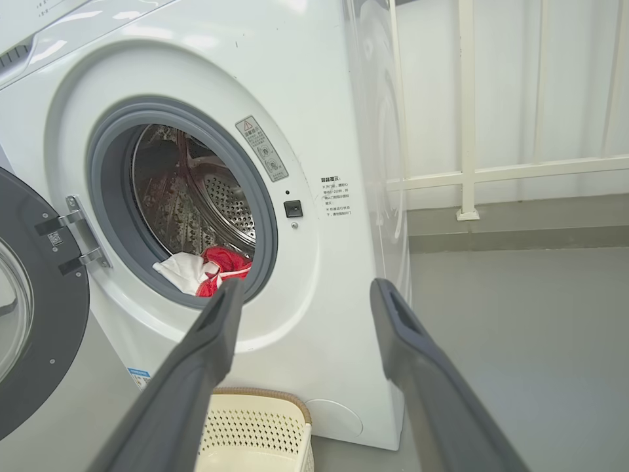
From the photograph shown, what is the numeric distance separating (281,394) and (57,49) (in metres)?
0.558

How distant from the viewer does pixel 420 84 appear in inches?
33.88

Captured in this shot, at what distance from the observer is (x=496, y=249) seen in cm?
94.1

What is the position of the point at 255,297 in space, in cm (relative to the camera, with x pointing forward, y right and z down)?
(46.2, -8.5, 8.9)

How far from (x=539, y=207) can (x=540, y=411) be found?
646 millimetres

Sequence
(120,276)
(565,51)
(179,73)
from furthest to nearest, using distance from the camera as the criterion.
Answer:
1. (565,51)
2. (120,276)
3. (179,73)

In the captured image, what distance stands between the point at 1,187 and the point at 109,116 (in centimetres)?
17.6

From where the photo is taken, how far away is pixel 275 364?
0.482 metres

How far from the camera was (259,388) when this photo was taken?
0.521 meters

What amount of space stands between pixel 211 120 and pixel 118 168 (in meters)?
0.212

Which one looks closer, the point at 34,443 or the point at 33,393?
the point at 33,393

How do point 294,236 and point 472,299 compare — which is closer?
point 294,236

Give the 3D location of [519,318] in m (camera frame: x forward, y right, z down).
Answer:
(0.734, 0.457, 0.185)

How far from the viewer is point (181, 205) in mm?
712

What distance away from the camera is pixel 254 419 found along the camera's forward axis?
526mm

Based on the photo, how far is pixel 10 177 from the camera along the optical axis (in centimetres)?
40.5

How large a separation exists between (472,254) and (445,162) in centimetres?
28.1

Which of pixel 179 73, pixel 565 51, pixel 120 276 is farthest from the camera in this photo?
pixel 565 51

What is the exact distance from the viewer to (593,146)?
0.855m

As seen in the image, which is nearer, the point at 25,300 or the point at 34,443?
the point at 25,300

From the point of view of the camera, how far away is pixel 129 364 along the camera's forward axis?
621 mm

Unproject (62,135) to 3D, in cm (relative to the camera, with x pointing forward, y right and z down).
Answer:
(43.5, -36.2, -14.5)

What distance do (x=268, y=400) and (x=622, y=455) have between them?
51.6 centimetres
